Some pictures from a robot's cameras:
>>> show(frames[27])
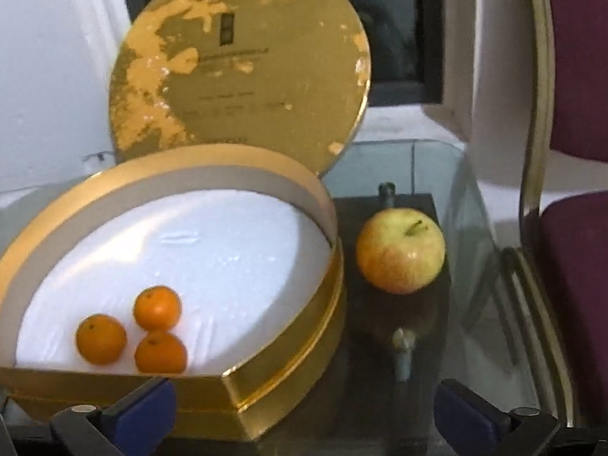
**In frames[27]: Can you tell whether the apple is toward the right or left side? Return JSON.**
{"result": "right"}

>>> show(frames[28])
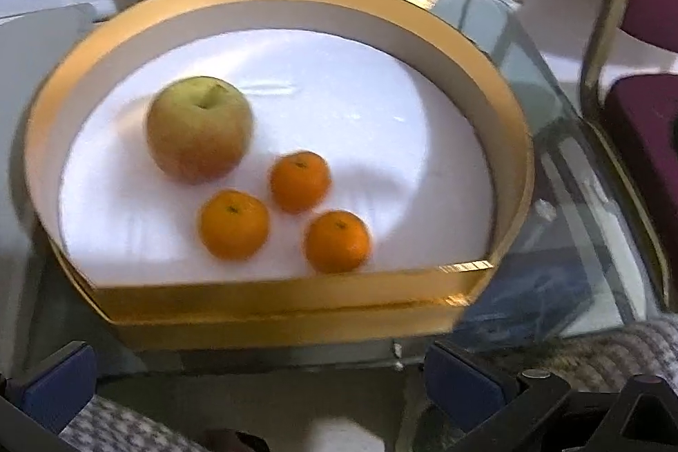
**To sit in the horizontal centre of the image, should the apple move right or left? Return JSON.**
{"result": "right"}

